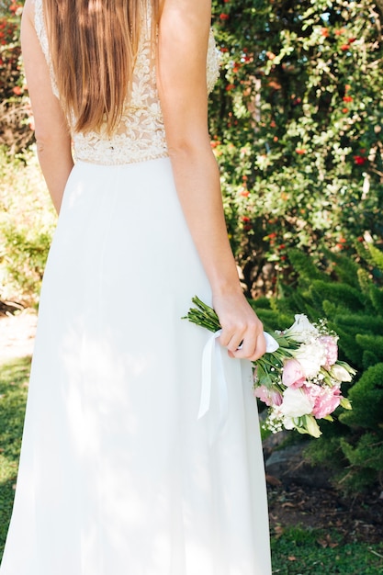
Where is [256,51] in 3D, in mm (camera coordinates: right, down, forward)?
(502, -1815, 5543)

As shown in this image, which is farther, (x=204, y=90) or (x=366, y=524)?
(x=366, y=524)

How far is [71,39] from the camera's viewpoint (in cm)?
173

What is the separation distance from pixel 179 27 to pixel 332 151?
401 cm

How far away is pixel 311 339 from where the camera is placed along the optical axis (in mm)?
1793

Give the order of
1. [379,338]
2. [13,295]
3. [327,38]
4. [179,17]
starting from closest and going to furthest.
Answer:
[179,17] → [379,338] → [327,38] → [13,295]

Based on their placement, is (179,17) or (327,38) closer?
(179,17)

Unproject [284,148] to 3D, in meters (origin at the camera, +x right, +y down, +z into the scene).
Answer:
(0.72, -1.08, 5.59)

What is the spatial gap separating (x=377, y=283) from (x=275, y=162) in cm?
146

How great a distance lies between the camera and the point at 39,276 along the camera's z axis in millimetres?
7062

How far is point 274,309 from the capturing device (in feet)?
13.1

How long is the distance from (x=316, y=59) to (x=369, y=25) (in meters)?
0.52

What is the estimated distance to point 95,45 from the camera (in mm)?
1685

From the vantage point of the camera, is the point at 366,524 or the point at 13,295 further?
the point at 13,295

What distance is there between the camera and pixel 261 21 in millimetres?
5230

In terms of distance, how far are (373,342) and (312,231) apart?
2665 millimetres

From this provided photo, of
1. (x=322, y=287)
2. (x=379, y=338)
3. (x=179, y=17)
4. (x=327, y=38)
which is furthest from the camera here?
(x=327, y=38)

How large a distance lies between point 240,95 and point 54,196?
148 inches

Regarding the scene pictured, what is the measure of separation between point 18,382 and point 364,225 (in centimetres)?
282

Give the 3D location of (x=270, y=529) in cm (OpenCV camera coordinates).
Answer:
(37, 113, 336)

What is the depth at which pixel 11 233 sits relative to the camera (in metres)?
6.88

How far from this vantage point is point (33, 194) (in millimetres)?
7066

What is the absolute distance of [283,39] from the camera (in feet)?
17.2
